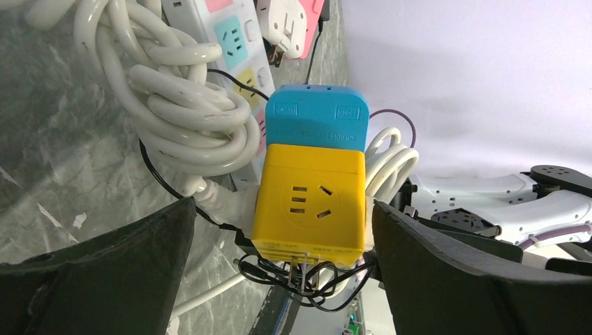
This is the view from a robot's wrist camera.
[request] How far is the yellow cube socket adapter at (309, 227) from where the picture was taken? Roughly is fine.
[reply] 15 centimetres
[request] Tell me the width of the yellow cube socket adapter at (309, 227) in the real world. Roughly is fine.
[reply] 6 centimetres
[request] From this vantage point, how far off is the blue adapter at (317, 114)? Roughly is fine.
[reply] 18 centimetres
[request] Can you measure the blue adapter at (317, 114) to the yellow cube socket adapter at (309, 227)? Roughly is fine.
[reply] 7 centimetres
